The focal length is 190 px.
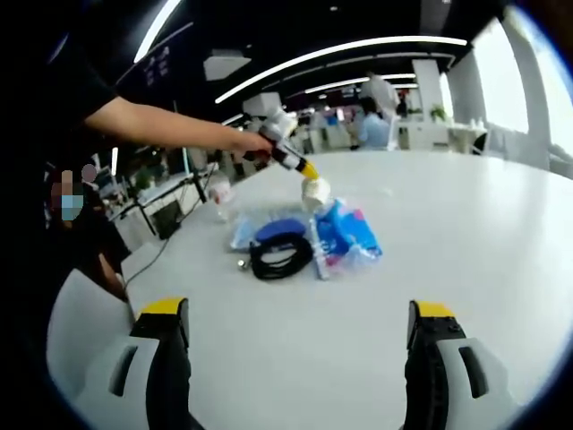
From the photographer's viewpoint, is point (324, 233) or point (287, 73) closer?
point (324, 233)

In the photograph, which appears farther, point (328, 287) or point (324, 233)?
point (324, 233)

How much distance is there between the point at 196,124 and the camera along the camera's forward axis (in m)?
0.328

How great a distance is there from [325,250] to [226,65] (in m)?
3.646

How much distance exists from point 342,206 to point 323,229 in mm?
57

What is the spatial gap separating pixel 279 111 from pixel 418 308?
0.414 metres

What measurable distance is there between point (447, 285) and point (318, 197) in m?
0.315

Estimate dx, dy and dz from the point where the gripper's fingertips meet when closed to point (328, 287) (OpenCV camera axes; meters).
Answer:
(0.035, 0.042, 0.124)

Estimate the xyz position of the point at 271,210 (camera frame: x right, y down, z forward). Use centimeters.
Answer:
(-6.6, -2.0, 52.8)

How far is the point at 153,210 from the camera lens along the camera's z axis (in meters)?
1.551

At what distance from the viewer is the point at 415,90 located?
3.709m

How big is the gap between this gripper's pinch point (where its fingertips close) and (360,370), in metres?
0.111

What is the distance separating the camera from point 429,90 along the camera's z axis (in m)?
3.306

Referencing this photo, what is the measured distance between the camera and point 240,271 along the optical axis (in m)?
0.324

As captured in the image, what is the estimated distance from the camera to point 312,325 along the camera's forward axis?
20.2 cm

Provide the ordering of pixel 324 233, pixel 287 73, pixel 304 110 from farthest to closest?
pixel 287 73
pixel 304 110
pixel 324 233

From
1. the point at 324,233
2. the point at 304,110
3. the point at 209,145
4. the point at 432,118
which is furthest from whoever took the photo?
the point at 304,110

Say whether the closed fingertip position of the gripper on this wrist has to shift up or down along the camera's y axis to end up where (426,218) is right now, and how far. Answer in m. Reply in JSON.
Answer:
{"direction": "up", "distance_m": 0.055}

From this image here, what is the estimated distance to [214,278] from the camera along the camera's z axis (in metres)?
0.321

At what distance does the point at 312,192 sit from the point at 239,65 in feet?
11.880

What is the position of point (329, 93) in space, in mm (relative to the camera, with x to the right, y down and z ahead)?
(633, -2345, 2980)

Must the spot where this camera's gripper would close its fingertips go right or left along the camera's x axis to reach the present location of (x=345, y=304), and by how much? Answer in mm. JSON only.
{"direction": "right", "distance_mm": 52}

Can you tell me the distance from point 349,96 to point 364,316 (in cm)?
354.8

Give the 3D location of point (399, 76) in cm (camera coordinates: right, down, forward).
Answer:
(297.1, -403.0, 364.8)

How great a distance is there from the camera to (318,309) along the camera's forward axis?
22.1 cm

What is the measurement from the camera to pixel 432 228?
28.9 centimetres
